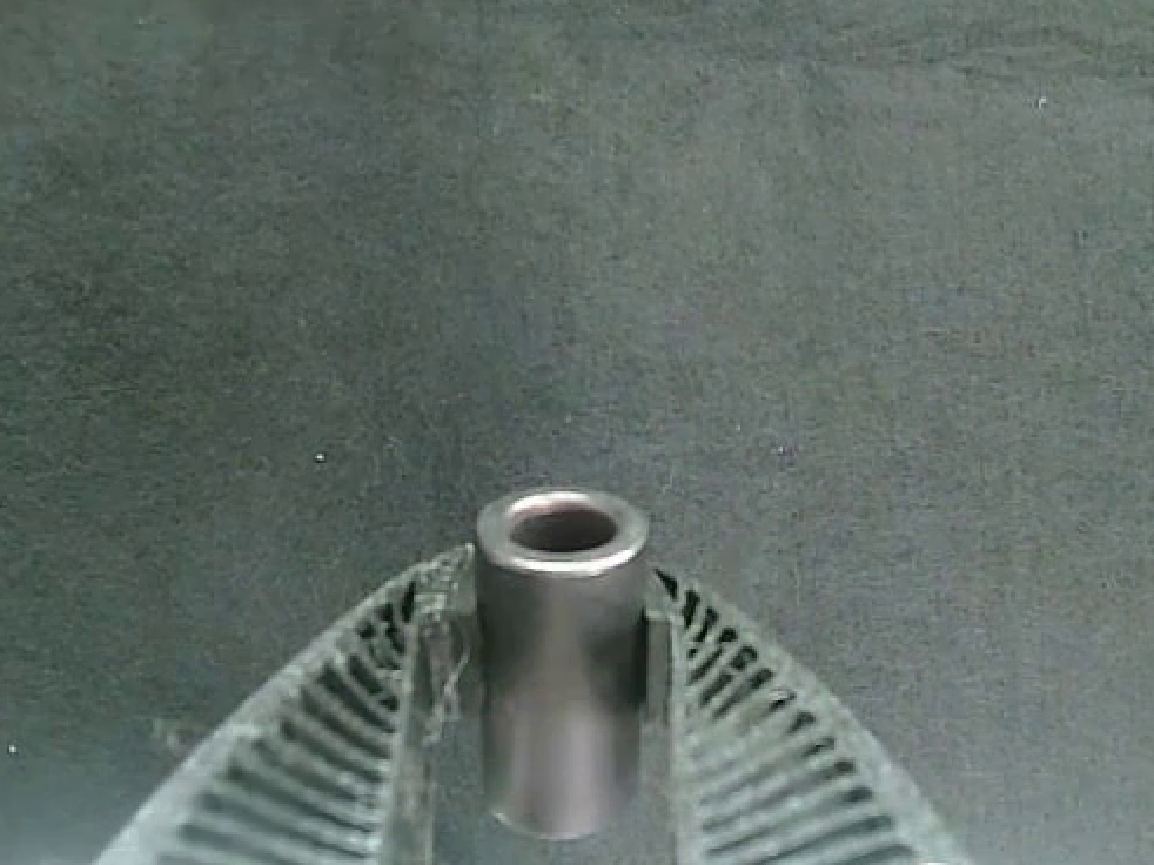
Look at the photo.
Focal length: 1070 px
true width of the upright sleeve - 20 millimetres
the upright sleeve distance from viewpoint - 123 millimetres
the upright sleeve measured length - 43 millimetres
